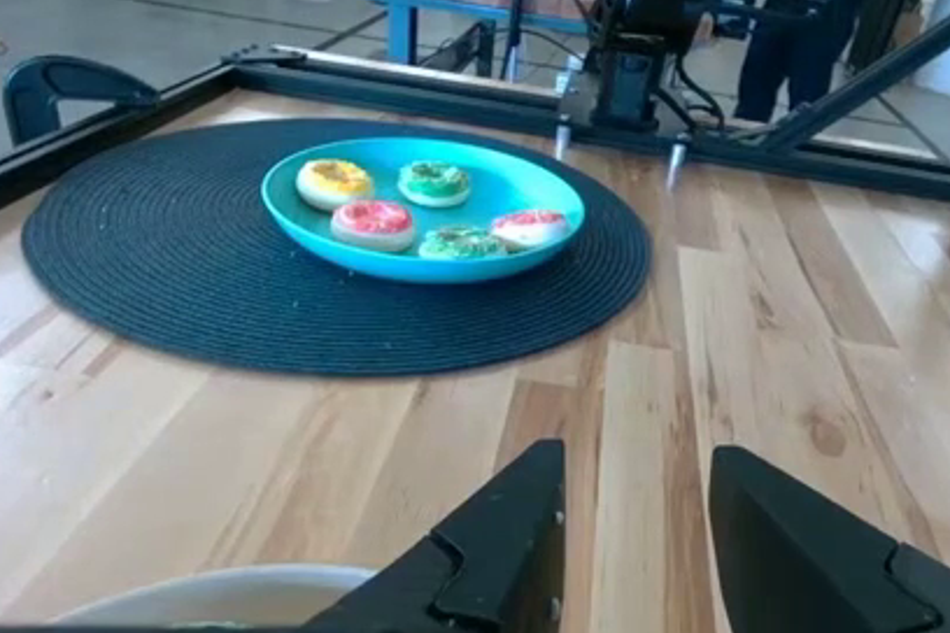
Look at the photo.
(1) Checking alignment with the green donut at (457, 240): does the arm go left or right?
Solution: Left, I think.
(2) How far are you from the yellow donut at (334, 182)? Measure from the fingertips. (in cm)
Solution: My estimate: 44.4 centimeters.
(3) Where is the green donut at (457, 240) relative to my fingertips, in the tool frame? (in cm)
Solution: It's 8.6 centimeters left, 3.5 centimeters down and 33.9 centimeters forward.
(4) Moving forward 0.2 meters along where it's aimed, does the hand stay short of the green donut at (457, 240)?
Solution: Yes.
